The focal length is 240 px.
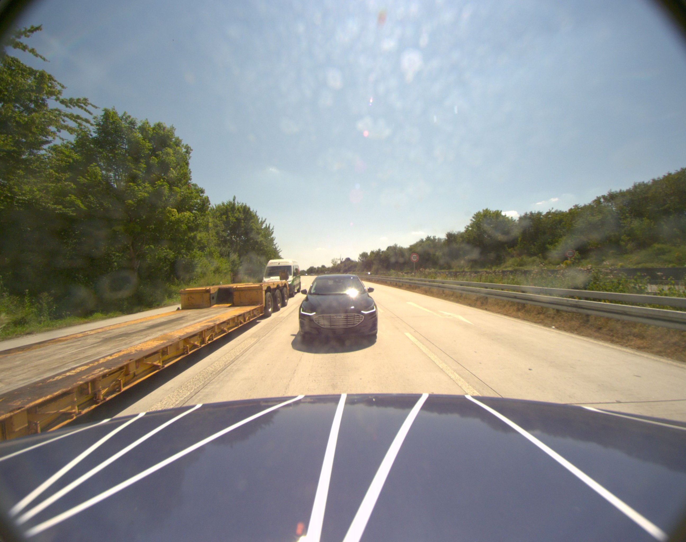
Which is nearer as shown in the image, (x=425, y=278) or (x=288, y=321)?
(x=288, y=321)

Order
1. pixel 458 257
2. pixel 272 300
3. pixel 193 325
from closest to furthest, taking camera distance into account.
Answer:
pixel 193 325 → pixel 272 300 → pixel 458 257

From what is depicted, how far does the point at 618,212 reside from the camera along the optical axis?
21439 millimetres

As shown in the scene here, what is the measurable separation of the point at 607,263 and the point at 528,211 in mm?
12727

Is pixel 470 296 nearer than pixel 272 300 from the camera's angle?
No

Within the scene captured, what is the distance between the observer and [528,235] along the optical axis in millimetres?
29606

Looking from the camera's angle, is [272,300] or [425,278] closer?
[272,300]

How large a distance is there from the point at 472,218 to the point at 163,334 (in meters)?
41.6

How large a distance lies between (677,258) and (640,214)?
712cm

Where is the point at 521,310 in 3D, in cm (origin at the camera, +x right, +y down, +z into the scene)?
(572, 118, 778)

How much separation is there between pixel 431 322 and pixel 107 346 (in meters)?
7.62

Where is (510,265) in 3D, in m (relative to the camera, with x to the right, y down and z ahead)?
(20.30, -0.95, 29.36)

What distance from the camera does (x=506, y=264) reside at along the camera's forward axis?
98.4ft

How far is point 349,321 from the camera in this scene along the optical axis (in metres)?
4.87

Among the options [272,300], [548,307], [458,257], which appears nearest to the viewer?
[548,307]

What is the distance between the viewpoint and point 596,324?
228 inches

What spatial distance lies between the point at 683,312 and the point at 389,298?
416 inches

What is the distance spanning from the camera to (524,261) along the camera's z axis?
27.7 meters

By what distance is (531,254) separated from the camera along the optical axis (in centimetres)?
2839

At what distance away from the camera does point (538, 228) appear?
28.6 m

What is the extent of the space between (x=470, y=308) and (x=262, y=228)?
4047 cm

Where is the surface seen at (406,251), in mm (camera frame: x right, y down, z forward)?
(16714, -6015, 64712)

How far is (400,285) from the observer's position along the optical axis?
22591mm
